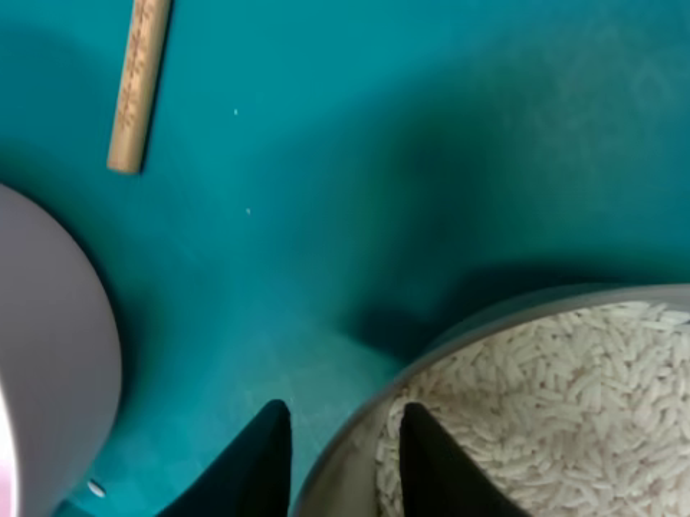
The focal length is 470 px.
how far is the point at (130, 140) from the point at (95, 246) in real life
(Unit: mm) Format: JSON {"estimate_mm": 34}
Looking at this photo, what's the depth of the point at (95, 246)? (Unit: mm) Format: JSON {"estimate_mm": 133}
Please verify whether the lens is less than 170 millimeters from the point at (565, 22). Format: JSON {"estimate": true}
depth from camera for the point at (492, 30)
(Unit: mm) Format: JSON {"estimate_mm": 102}
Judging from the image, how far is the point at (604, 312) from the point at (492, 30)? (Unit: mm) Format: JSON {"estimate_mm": 65}
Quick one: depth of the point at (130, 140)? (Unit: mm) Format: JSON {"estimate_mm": 121}
